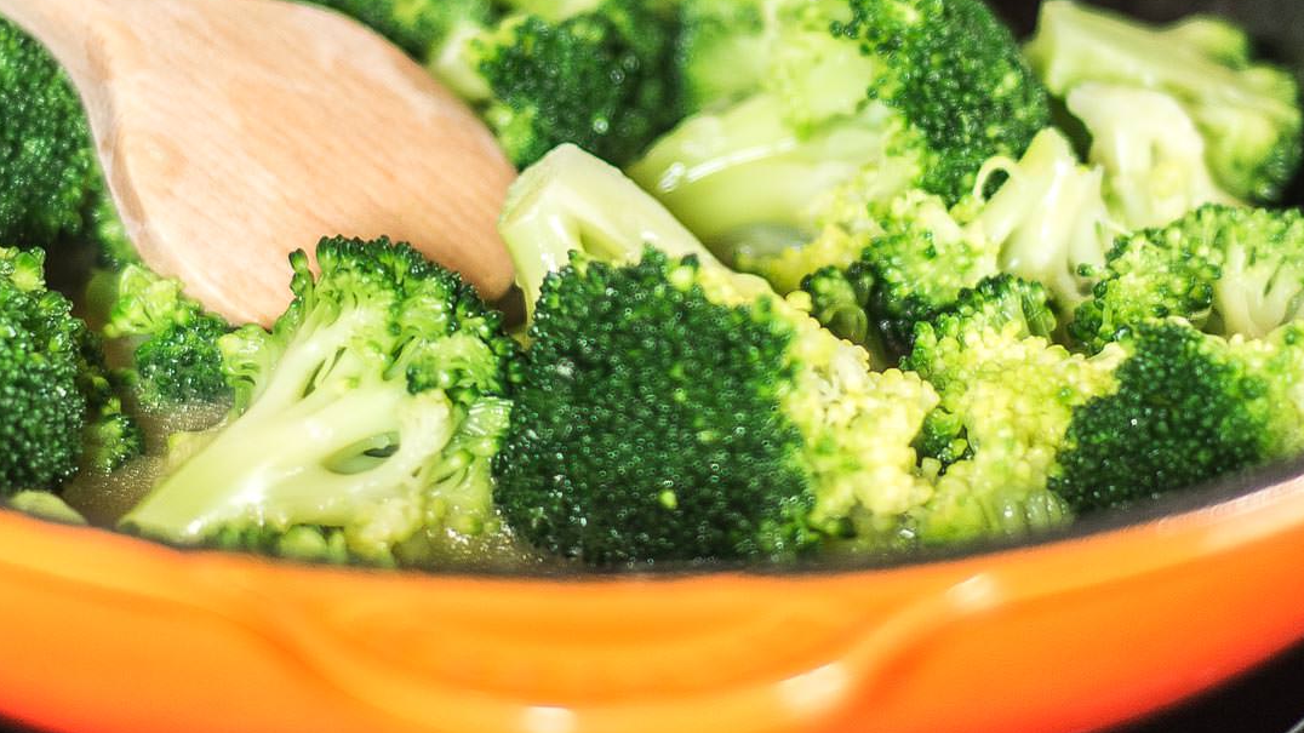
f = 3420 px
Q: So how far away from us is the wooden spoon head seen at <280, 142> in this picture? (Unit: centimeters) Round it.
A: Maybe 48 centimeters.
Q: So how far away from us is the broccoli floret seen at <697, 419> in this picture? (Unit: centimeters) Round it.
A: Maybe 41 centimeters.
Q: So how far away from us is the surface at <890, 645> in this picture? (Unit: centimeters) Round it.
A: Maybe 35 centimeters.
